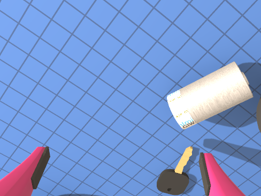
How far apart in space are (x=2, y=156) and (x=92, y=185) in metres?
0.079

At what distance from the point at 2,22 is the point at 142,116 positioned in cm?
11.4

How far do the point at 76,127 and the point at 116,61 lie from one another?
0.065 m

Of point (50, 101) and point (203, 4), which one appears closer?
point (203, 4)

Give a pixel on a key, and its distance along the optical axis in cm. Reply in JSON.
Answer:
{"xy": [175, 177], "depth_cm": 25.1}

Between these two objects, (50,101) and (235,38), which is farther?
(50,101)

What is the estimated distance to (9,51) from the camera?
20.5 centimetres

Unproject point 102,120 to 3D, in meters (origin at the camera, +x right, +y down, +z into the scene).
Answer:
(-0.021, 0.017, 0.230)

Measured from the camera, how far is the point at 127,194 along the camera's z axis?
269 mm

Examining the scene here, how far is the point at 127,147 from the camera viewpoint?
0.794 ft

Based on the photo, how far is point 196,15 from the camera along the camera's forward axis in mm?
186

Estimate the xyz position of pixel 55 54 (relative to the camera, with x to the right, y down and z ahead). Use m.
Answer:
(-0.051, -0.029, 0.205)

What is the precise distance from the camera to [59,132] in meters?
0.238

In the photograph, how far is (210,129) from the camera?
229 millimetres

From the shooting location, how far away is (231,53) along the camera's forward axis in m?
0.198

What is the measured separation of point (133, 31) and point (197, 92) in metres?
0.057

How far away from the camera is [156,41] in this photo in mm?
196

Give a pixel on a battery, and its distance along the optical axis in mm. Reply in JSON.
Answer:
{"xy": [209, 96], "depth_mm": 187}
